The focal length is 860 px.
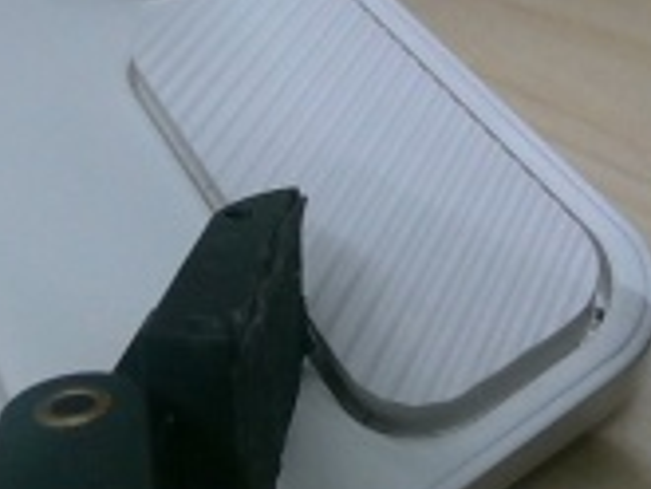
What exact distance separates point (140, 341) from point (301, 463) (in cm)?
4.8

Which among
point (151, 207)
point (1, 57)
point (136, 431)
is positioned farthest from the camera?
point (1, 57)

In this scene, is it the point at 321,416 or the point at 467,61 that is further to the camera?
the point at 467,61

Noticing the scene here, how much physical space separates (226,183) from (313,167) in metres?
0.012

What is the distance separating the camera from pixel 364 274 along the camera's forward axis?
0.106 m

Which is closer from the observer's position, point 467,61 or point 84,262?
point 84,262

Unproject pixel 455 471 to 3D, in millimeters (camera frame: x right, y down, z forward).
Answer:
(17, 29, 109)

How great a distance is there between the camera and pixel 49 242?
0.135 m

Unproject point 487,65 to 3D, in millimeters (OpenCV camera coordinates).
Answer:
(31, -34, 159)

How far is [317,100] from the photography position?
12.3cm

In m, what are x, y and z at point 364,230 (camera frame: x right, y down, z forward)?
(0.005, -0.002, 0.106)

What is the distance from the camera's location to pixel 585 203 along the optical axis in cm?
10.6

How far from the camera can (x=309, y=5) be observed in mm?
148

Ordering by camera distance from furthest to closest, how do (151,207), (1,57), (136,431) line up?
(1,57) → (151,207) → (136,431)

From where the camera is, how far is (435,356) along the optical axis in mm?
113

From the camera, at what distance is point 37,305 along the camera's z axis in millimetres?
126

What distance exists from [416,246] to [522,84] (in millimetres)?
64

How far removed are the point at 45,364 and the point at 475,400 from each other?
2.10 inches

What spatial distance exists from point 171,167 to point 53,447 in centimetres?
7.6

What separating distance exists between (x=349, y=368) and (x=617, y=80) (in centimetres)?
7.8

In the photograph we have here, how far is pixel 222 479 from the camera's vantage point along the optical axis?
0.230 feet

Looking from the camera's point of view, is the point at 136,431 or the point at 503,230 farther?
the point at 503,230

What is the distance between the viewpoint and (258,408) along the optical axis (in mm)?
74
